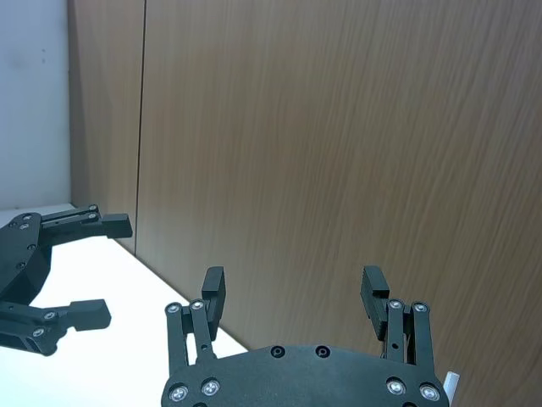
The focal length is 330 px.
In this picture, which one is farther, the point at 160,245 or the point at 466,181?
the point at 160,245

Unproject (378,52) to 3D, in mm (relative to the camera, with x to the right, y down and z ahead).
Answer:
(100, -142, 312)

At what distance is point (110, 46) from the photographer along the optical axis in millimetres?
650

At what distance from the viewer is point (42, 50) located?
2.447 feet

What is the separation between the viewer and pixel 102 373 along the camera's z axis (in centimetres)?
41.3

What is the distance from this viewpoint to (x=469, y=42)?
0.867 ft

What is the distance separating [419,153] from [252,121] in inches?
8.39

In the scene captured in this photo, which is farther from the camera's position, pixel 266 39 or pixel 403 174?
pixel 266 39

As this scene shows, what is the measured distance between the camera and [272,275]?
44.4 cm

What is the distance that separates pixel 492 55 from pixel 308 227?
23.7 cm

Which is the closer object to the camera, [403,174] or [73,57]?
[403,174]

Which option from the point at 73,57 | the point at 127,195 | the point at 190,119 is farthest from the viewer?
the point at 73,57

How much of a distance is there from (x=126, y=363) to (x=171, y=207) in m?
0.251

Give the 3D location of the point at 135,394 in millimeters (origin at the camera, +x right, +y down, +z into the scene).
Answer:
(-162, 227, 392)

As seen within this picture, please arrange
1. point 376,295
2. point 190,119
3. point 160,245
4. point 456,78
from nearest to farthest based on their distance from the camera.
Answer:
point 376,295, point 456,78, point 190,119, point 160,245

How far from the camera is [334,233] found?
0.372 meters

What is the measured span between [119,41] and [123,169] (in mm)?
244

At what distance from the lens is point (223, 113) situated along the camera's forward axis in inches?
18.24

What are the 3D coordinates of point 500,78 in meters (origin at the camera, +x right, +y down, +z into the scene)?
(0.176, -0.097, 0.254)

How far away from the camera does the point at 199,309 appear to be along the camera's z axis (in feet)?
0.455

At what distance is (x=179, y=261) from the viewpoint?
1.932 feet

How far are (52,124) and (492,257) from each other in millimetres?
930

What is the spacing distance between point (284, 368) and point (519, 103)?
0.865 feet
